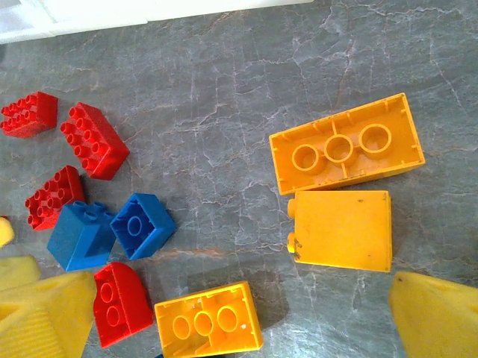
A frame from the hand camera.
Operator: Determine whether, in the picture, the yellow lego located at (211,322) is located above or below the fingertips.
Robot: Below.
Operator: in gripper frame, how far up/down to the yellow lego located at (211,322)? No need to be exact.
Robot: 67 millimetres down.
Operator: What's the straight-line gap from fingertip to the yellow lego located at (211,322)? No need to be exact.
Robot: 79 millimetres.
